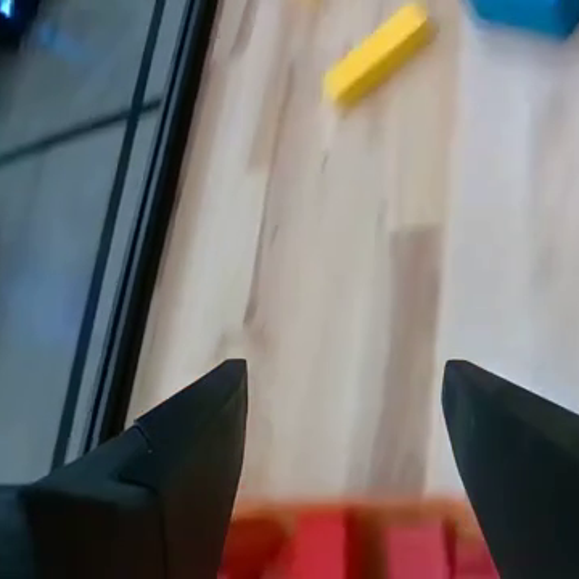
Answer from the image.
From the fingertips, the distance to the blue block @ 557,23 comes to 10.2 inches.
The horizontal and vertical correction to target the red block @ 417,541 is 1.6 inches right and 4.9 inches down.
For the fingertips to be even with the red block @ 417,541, the arm must advance 3.2 inches.
